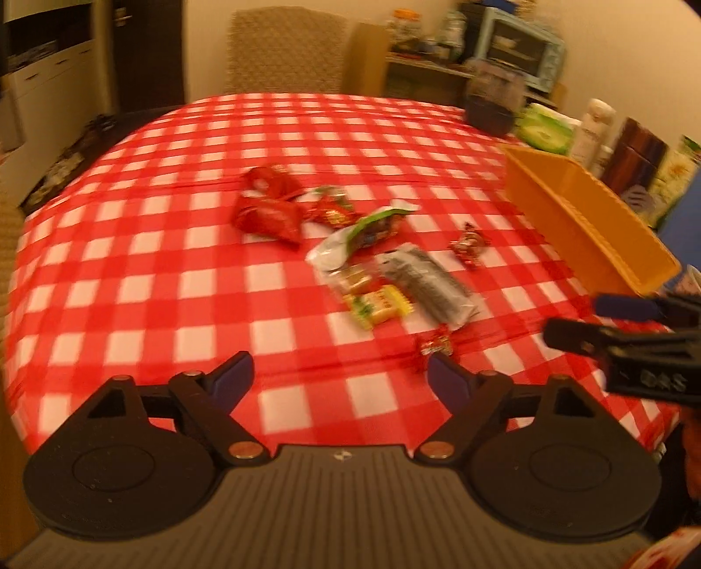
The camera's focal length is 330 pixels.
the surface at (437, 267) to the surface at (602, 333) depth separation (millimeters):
127
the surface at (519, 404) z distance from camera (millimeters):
81
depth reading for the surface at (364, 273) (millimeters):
258
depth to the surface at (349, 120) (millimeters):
508
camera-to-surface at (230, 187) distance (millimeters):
330
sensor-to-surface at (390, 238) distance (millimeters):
306
